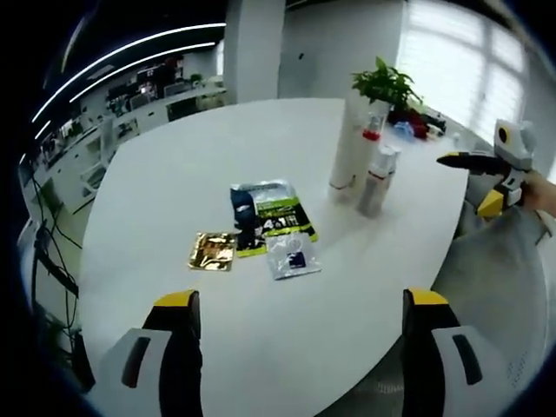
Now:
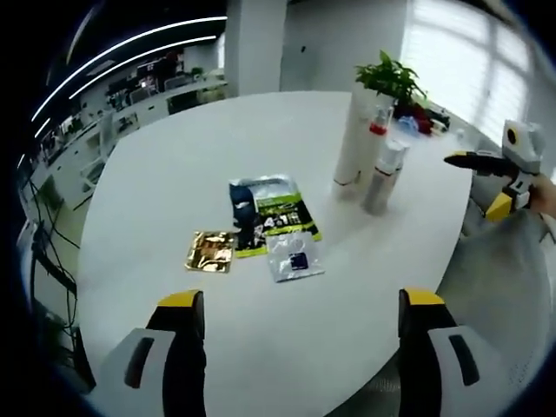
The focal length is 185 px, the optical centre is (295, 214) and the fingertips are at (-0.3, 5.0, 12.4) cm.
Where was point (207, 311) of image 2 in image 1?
[202, 311]
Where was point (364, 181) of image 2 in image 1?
[358, 184]
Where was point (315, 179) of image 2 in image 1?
[312, 184]
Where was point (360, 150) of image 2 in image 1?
[354, 156]
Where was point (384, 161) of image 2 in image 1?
[377, 165]
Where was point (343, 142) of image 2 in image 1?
[338, 149]
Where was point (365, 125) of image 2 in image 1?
[358, 132]
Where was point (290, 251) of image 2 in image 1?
[288, 251]
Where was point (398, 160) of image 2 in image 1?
[390, 163]
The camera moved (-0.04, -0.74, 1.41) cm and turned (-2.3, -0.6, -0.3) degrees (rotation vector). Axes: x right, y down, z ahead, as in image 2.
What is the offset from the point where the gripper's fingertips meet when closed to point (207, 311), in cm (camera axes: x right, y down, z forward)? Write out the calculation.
In image 1: (202, 311)
Lens distortion: too large to triangulate
Depth by eye ≈ 17.1 cm
Right of the camera ≈ -10.1 cm
Down from the camera ≈ 11.1 cm
From the fingertips = (right, down, depth) - fingertips = (-10.1, 11.1, 17.1) - (-0.3, 5.0, 12.4) = (-9.8, 6.1, 4.7) cm
Between the fingers? no
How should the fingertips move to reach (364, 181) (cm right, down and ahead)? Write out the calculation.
In image 1: (358, 184)
Lens distortion: small
Corrected for the turn = (358, 184) rotated by (2.3, 0.6, 0.3) degrees = (361, 177)
Parallax in y = 177 - 181 = -4 px, too small to triangulate
Depth by eye ≈ 31.7 cm
Right of the camera ≈ 12.6 cm
Down from the camera ≈ -6.0 cm
From the fingertips = (right, down, depth) - fingertips = (12.6, -6.0, 31.7) - (-0.3, 5.0, 12.4) = (12.9, -11.0, 19.3) cm
Between the fingers? no
